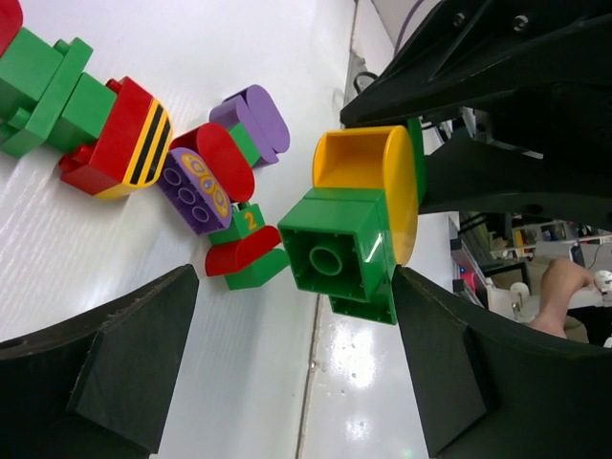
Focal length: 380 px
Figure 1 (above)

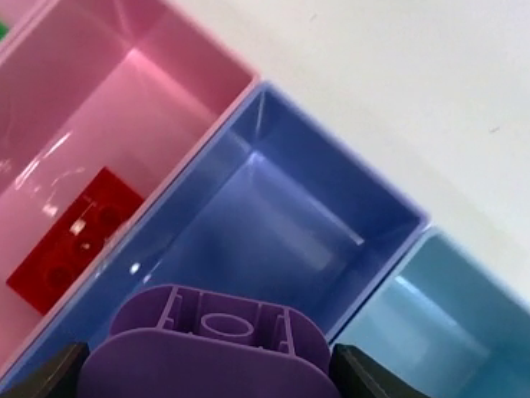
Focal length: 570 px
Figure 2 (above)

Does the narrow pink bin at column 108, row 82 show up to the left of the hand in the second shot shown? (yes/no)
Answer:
yes
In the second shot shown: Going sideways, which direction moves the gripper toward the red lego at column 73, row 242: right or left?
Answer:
left
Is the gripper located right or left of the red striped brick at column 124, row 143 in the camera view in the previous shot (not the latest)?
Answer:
right
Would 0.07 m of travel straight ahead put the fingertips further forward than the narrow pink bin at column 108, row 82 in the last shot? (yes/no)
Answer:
no
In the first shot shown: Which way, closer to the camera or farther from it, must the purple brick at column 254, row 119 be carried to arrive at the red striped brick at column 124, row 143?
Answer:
closer
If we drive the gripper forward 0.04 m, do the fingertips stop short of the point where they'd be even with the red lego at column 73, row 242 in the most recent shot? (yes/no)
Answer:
yes
